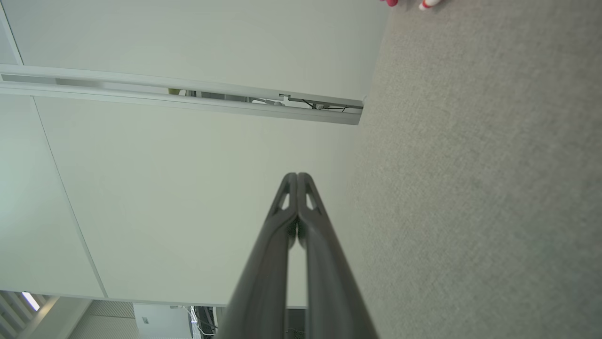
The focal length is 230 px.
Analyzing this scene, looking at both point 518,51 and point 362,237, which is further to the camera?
point 362,237

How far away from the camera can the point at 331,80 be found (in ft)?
2.140

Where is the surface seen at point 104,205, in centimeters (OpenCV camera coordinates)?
(-64.5, 6.4, 72.9)

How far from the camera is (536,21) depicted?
0.115m

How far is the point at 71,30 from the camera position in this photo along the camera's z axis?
0.528 meters

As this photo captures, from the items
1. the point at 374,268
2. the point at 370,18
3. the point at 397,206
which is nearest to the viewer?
the point at 397,206

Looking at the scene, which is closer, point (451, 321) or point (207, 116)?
point (451, 321)

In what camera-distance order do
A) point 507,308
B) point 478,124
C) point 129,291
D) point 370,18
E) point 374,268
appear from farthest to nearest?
point 129,291, point 370,18, point 374,268, point 478,124, point 507,308

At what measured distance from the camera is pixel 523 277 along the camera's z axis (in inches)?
4.62

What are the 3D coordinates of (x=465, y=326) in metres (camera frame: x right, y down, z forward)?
(0.109, 0.094, 0.148)

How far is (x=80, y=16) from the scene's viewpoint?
519 millimetres

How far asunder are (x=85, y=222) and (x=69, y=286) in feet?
1.092

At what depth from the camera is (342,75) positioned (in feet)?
2.143

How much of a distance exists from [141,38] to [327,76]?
484 mm

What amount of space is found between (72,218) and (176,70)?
2.024 feet

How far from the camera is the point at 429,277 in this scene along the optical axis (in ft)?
0.594

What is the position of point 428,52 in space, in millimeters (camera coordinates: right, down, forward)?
(115, -122, 204)

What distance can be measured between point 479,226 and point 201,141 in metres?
0.675

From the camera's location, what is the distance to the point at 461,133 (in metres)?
0.162

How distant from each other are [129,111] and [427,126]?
28.71 inches

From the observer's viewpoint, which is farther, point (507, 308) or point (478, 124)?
point (478, 124)

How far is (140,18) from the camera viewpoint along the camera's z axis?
53.7 centimetres

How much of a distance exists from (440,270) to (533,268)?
6.3 cm
